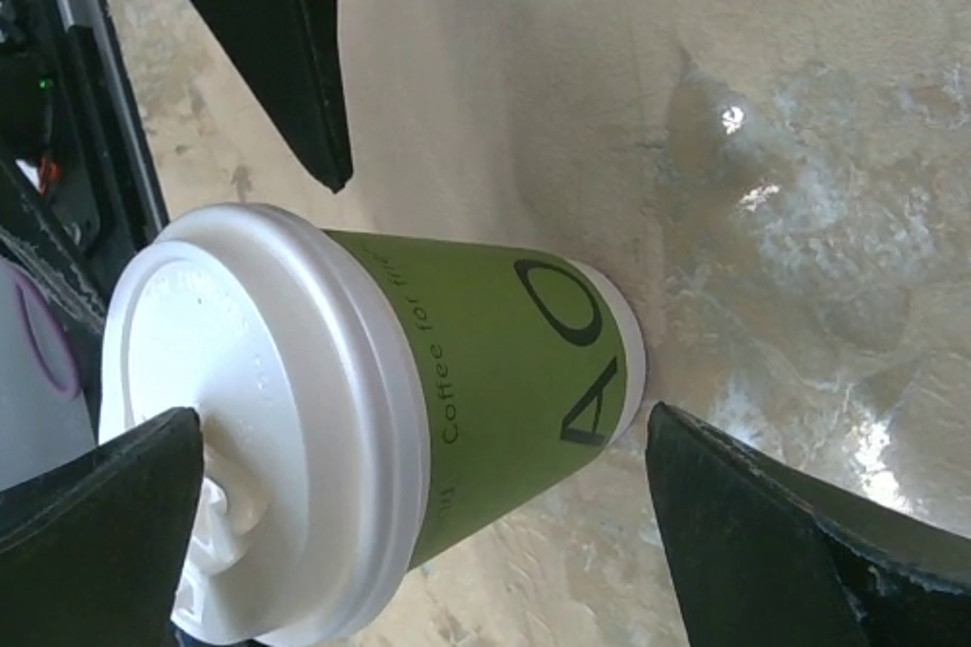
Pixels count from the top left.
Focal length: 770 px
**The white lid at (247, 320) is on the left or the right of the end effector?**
left

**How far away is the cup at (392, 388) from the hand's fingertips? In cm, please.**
2.4

